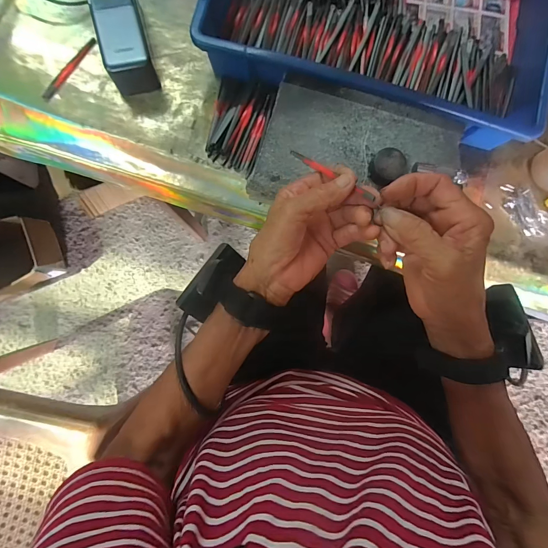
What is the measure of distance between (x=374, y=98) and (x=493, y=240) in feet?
0.820

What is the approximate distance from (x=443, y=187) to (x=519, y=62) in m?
0.360

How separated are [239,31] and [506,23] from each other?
1.262 feet

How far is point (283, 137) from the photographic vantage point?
14.29 inches

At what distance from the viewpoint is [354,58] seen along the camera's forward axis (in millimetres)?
393

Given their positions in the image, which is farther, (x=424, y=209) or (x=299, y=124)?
(x=299, y=124)

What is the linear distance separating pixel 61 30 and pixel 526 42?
60.7 cm

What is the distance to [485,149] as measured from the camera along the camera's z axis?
16.74 inches

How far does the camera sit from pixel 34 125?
0.407m

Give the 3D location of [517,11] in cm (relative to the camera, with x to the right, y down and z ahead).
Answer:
(34.9, -37.7, 43.4)

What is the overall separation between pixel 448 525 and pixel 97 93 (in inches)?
21.80

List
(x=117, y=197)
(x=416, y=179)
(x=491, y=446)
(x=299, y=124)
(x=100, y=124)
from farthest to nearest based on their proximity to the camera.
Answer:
(x=117, y=197)
(x=100, y=124)
(x=299, y=124)
(x=491, y=446)
(x=416, y=179)

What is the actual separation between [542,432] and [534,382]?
0.143 m

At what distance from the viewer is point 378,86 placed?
0.372 metres

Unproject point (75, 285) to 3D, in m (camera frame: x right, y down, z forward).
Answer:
(-0.553, 0.029, 0.907)

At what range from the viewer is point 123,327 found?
916 mm

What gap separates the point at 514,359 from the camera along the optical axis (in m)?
0.247

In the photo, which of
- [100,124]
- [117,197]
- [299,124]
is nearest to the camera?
[299,124]

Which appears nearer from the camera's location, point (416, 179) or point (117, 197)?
point (416, 179)

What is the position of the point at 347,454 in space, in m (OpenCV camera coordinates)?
(0.059, 0.143, 0.260)

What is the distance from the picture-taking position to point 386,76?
39.7 cm

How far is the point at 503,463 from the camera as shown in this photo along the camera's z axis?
0.260 meters

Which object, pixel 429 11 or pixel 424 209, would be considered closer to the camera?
pixel 424 209
